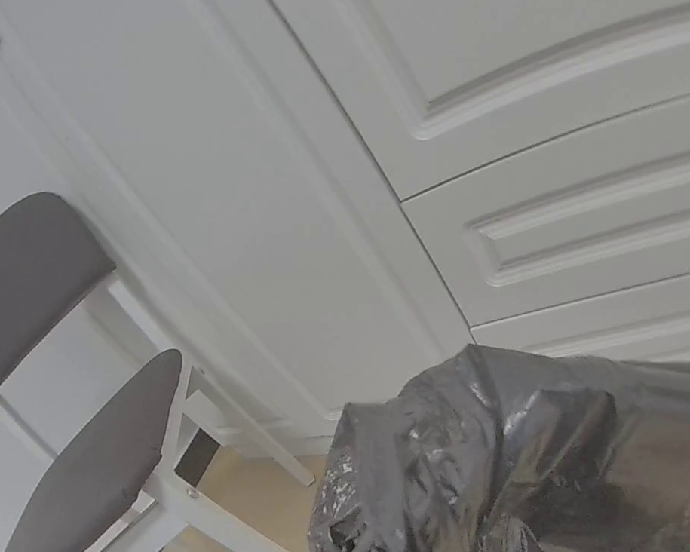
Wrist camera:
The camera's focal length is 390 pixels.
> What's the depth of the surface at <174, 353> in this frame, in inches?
~23.8 in.
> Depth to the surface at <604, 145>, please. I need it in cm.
~30.9 cm.
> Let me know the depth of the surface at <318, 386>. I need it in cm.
~67.0 cm.
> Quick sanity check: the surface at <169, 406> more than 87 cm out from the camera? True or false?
False.
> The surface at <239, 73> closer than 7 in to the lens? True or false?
False.
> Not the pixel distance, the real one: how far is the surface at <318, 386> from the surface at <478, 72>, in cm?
~53.4 cm.
